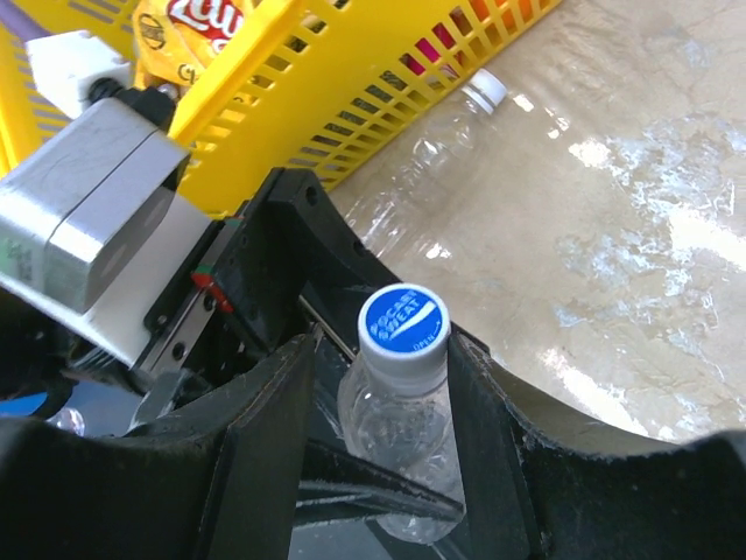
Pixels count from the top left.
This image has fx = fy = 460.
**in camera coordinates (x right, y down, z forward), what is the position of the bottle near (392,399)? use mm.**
4, 40, 164

